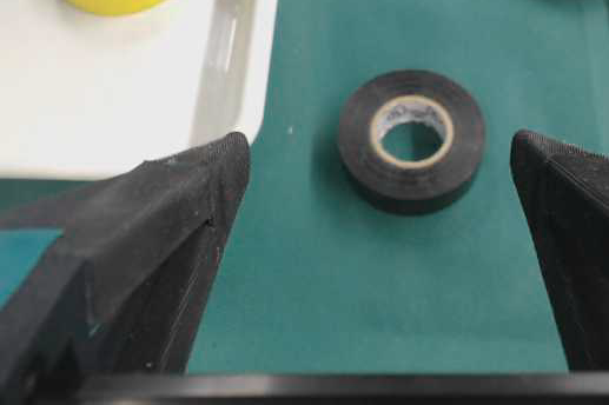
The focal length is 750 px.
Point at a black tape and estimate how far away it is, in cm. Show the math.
Location: (398, 188)
Edge pixels: (338, 142), (483, 142)
Span in the image = 483 - 338 = 145 px
Physical span: about 6.4 cm
Depth = focal length * physical span / span in the image = 750 * 6.4 / 145 = 33.1 cm
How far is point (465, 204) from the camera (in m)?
0.338
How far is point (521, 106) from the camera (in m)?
0.362
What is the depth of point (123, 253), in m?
0.100
